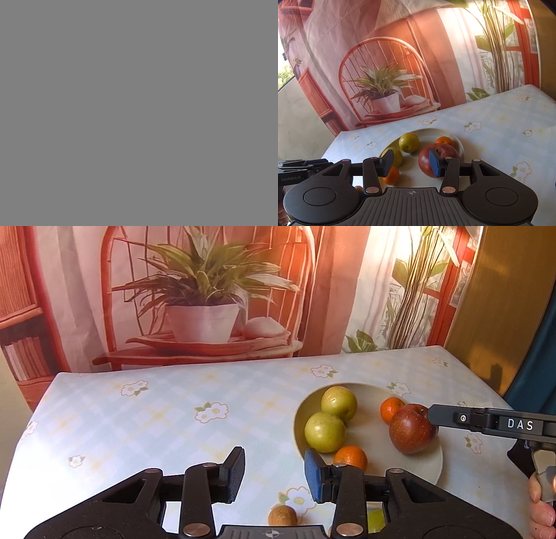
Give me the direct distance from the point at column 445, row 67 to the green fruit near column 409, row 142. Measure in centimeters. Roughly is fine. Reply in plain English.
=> As the crow flies, the point at column 445, row 67 to the green fruit near column 409, row 142 is 31 cm.
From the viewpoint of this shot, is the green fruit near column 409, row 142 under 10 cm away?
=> nope
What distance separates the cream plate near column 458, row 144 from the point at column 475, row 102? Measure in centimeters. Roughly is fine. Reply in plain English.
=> The estimated distance from the point at column 475, row 102 to the cream plate near column 458, row 144 is 20 cm.
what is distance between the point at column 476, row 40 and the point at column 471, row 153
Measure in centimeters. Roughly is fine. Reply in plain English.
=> The actual distance between the point at column 476, row 40 and the point at column 471, row 153 is close to 37 cm.
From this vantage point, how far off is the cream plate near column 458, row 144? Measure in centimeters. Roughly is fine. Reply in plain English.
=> The cream plate near column 458, row 144 appears at a camera distance of 23 cm.
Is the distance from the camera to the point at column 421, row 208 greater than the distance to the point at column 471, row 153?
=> nope
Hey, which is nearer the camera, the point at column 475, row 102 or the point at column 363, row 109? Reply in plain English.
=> Between the point at column 363, row 109 and the point at column 475, row 102, the nearer to the camera turns out to be the point at column 475, row 102.
